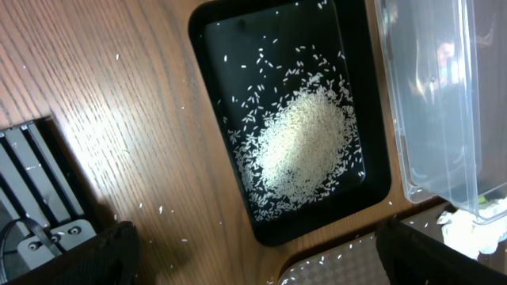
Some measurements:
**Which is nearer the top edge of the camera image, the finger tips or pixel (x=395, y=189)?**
pixel (x=395, y=189)

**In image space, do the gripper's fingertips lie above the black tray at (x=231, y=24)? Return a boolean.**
false

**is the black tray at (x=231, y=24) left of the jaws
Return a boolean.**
true

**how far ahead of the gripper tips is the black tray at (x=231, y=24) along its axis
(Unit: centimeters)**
23.5

